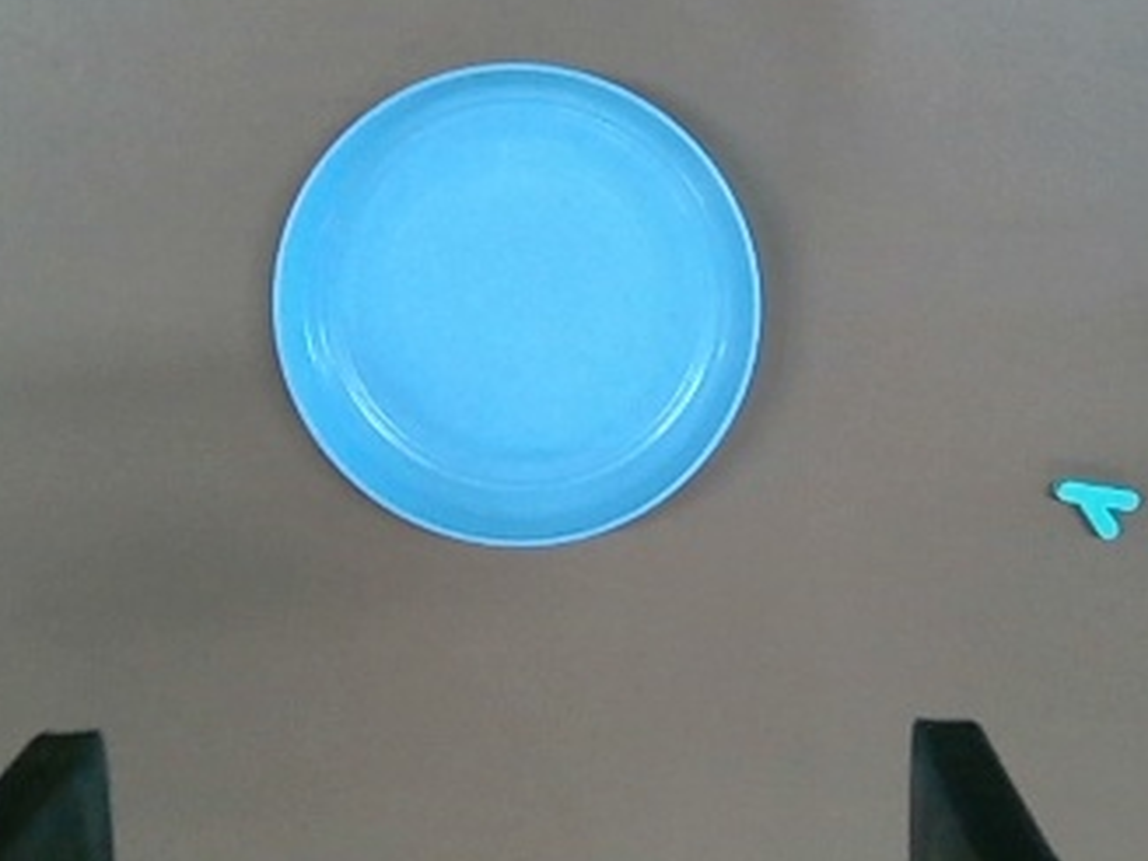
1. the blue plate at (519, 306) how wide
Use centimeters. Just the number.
19.8
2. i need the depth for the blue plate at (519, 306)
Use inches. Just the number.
22.3
